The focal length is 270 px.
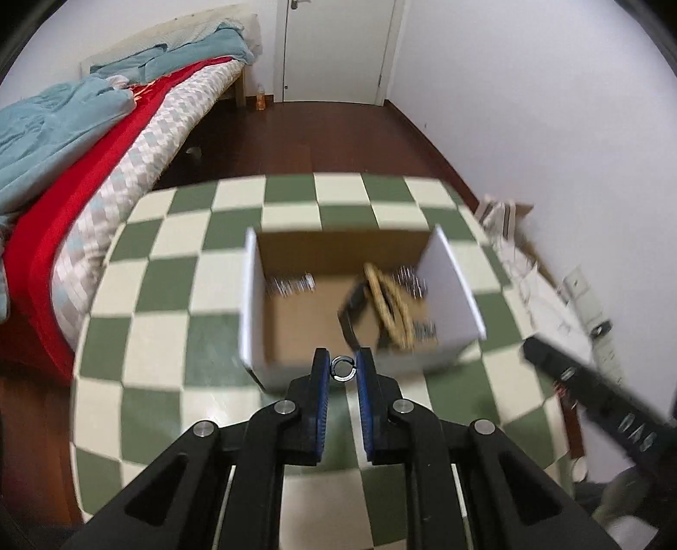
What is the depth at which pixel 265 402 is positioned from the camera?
0.20 m

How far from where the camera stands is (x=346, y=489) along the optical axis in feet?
0.54

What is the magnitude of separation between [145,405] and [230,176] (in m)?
1.17

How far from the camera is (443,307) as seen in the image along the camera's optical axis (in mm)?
242

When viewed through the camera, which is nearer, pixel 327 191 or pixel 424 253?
pixel 424 253

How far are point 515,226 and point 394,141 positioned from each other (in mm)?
1061

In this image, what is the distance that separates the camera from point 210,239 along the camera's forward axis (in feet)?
1.00

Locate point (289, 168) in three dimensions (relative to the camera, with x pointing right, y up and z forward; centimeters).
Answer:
(-23.8, 52.0, 120.3)

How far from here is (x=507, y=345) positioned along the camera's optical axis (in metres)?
0.26

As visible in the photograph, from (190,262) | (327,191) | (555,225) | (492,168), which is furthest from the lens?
(492,168)

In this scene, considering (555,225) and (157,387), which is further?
(555,225)

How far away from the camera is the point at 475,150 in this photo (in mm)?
1046

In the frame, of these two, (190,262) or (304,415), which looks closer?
(304,415)

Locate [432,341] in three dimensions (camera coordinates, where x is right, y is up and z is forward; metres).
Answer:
(0.096, -0.067, 0.253)

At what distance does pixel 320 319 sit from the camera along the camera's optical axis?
25.6 centimetres

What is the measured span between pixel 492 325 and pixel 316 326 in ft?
0.67

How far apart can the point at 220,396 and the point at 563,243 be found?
3.241 feet

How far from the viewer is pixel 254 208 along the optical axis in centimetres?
34.4

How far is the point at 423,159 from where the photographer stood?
1.45m

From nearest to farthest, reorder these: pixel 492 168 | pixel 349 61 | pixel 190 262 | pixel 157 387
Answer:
1. pixel 157 387
2. pixel 190 262
3. pixel 492 168
4. pixel 349 61

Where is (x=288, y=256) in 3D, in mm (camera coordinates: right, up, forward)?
(-48, 18, 253)

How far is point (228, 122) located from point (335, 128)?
2.518 feet

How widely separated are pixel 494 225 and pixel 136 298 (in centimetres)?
87.0
